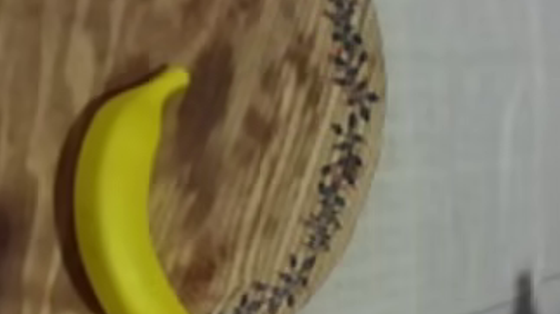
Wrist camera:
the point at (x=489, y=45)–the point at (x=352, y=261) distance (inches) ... 8
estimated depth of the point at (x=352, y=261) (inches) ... 17
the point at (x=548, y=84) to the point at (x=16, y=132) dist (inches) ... 17
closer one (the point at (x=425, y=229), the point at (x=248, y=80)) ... point at (x=248, y=80)
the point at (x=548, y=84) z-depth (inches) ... 21
